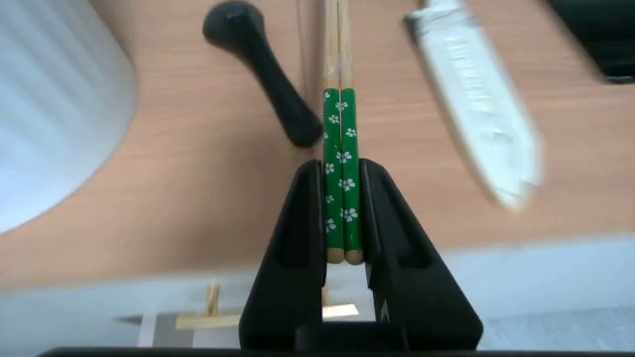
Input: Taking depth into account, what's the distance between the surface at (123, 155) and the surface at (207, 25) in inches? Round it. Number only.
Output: 5
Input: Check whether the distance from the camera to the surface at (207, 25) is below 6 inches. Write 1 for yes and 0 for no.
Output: 0
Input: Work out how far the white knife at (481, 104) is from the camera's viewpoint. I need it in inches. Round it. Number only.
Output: 9
